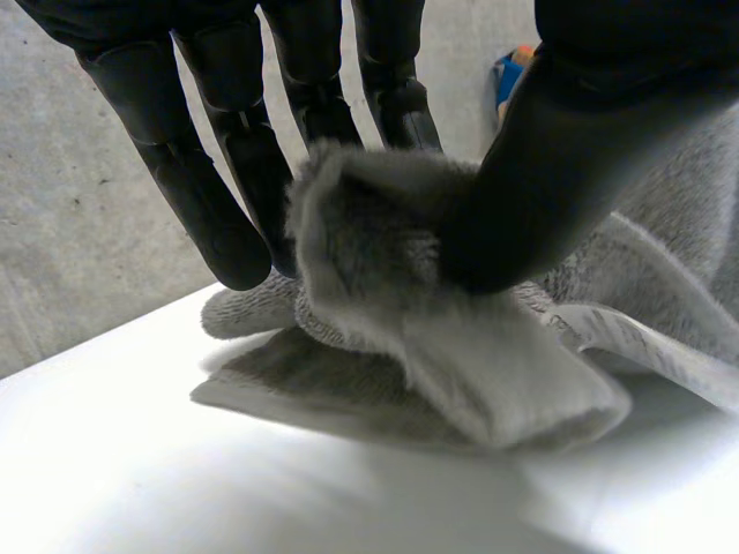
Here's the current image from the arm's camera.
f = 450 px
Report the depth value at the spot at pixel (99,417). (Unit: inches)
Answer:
13.8
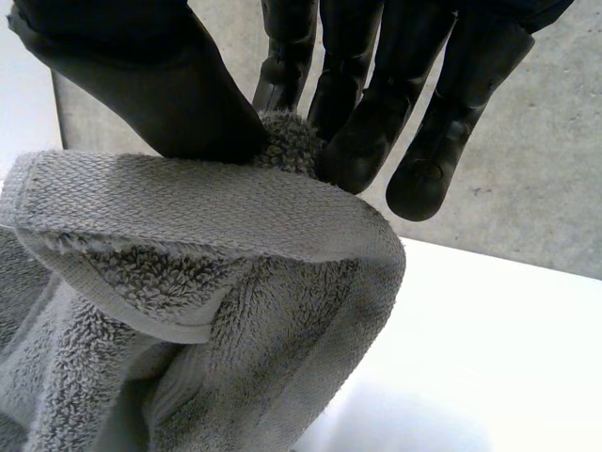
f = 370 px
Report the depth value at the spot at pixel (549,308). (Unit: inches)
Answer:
19.2
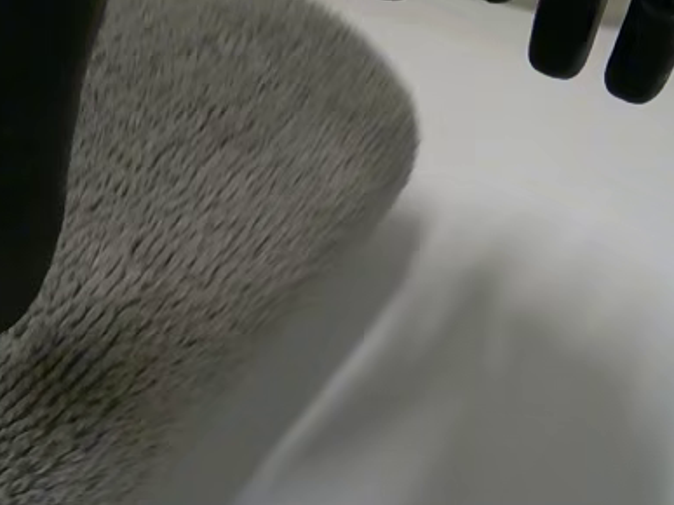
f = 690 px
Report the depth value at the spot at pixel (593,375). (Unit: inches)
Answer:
11.0
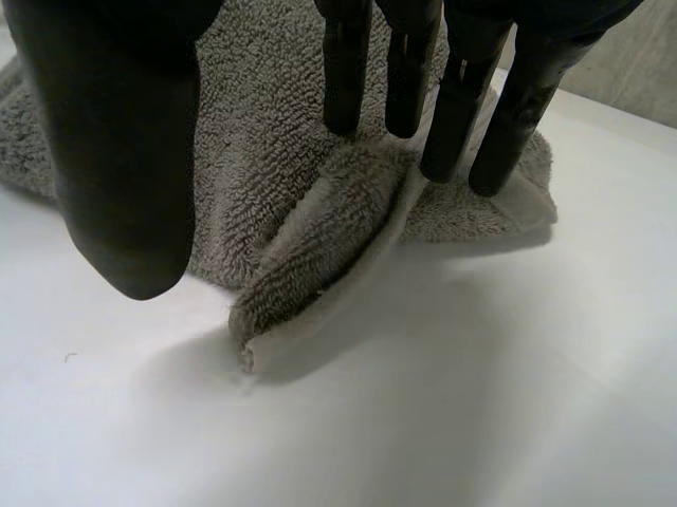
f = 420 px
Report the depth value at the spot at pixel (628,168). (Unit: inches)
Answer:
15.7
